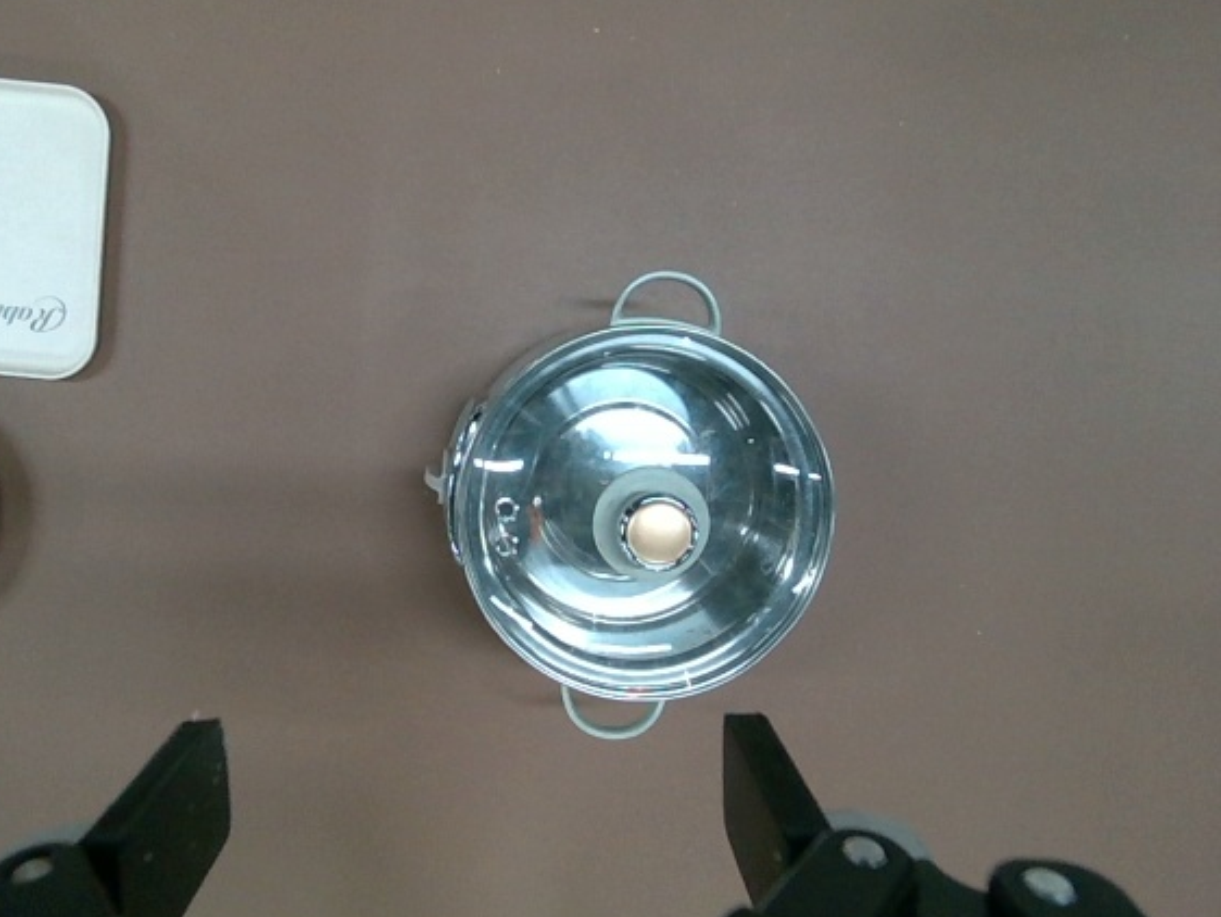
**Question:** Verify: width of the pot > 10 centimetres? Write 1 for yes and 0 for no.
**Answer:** 1

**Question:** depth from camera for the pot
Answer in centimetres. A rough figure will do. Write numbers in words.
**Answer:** Fifty-one centimetres.

